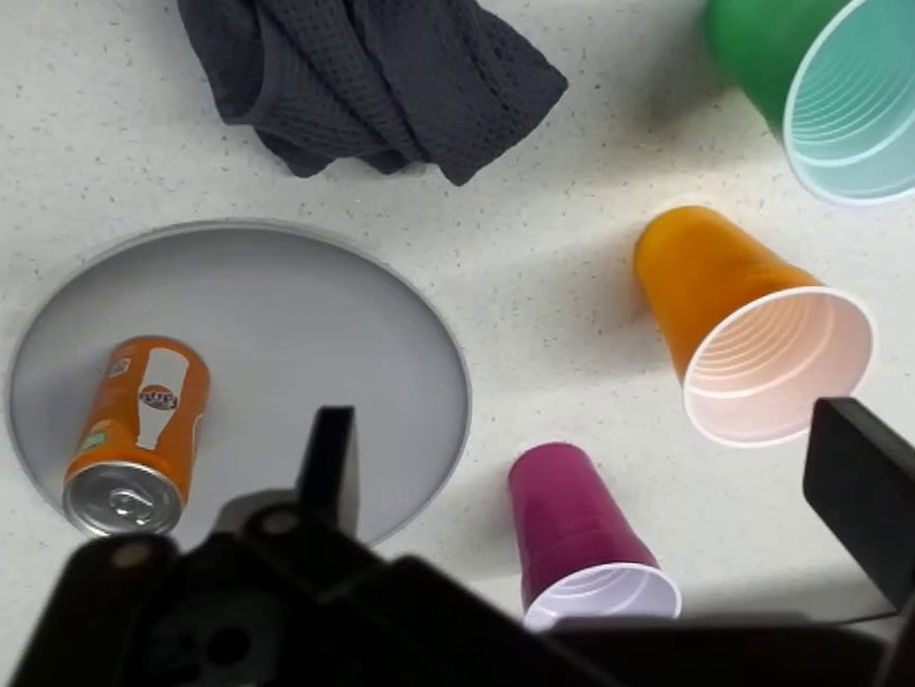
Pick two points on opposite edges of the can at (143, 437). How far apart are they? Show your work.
Physical size ≈ 5.2 cm
Edge pixels: (84, 427), (194, 447)
Size in the image = √((194 − 84)² + (447 − 427)²) = 112 px
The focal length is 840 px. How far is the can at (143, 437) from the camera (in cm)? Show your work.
Depth = focal length × physical size / size in the image = 840 × 5.2 / 112 = 39.0 cm
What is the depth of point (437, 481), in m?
0.545
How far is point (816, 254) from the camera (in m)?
0.496
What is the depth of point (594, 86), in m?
0.419
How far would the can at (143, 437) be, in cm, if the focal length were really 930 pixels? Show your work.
Depth = focal length × physical size / size in the image = 930 × 5.2 / 112 = 43.2 cm
